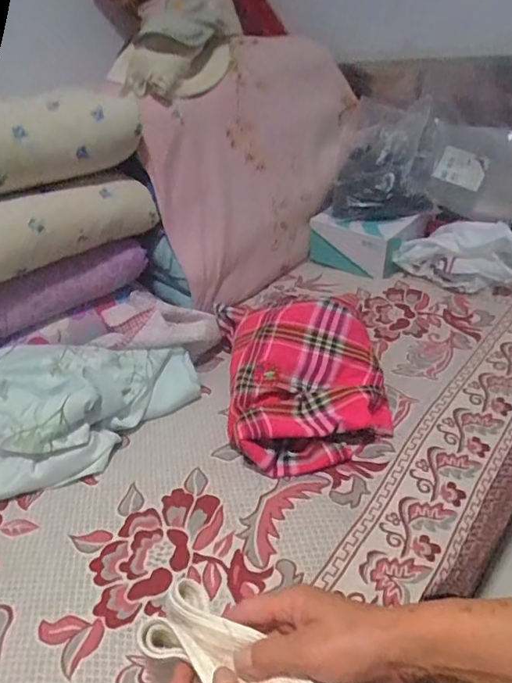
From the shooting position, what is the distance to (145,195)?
3.412 feet

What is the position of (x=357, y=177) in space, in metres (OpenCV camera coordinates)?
(0.251, -0.406, 1.262)

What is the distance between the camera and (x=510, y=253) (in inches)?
42.37

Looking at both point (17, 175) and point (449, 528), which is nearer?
point (449, 528)

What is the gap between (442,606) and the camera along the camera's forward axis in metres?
0.34

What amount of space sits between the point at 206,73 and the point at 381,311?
63.0cm

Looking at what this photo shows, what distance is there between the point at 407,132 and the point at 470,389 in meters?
0.67

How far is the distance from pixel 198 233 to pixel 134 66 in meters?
0.37

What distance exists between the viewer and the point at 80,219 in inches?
36.68

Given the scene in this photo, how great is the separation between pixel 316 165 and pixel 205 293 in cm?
44.0

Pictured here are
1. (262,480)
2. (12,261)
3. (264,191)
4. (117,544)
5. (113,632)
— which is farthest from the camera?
(264,191)

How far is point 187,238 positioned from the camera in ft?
3.67

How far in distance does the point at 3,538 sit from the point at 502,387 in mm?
835

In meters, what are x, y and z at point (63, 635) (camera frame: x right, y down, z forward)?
(-0.226, 0.345, 0.605)

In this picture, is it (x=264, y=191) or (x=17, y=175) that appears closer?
(x=17, y=175)

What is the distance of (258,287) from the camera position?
1.26 meters

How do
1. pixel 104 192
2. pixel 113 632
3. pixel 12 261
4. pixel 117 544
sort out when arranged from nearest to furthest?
pixel 113 632 → pixel 117 544 → pixel 12 261 → pixel 104 192

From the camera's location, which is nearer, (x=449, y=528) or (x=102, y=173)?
(x=449, y=528)

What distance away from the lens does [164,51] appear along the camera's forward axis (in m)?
1.03

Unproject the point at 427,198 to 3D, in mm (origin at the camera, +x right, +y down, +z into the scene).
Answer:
(434, -364, 1299)

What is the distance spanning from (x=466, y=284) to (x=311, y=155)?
47.4cm

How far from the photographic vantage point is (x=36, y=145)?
859 millimetres

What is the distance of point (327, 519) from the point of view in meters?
0.72
